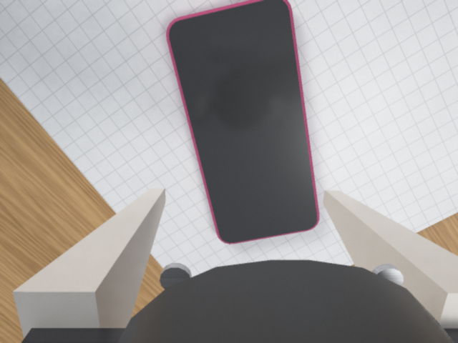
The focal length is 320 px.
Operator: Based on the hand-eye camera, up or down to aim at the phone? Tell me briefly.
Robot: It's up.
Operator: If I'm the end effector, what's the offset to the surface at (177, 206) from my fingertips? Tell me briefly.
Robot: 4 cm left, 5 cm down and 9 cm forward from the fingertips.
Operator: Which way is the surface at (378, 199), left or right of the gripper jaws? Tell me briefly.
Robot: Going by the photo, right.
